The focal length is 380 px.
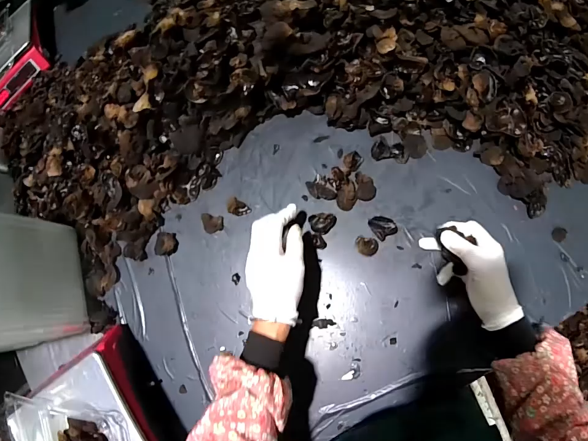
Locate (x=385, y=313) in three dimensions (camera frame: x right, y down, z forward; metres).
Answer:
(0.119, 0.121, 0.471)

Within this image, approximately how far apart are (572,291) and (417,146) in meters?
0.31

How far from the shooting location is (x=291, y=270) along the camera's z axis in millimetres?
411

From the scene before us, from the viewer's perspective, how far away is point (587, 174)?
443 millimetres

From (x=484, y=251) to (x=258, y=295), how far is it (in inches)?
10.49

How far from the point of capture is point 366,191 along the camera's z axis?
0.50 metres

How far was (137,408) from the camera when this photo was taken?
42.4 centimetres

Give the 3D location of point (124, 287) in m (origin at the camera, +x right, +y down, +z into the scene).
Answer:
(-0.270, 0.094, 0.547)

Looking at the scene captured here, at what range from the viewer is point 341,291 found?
0.49 meters

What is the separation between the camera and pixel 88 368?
0.42 meters

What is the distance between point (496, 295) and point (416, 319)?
120 mm

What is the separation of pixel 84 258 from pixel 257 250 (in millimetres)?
330

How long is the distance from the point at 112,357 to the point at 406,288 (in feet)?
1.36

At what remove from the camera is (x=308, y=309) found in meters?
0.49

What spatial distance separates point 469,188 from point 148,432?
0.55m

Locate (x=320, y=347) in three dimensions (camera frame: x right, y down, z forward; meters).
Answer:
(0.034, 0.168, 0.477)

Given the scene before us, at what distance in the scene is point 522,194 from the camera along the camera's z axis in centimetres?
44.9

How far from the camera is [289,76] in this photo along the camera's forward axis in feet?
1.63

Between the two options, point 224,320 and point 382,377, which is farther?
point 224,320
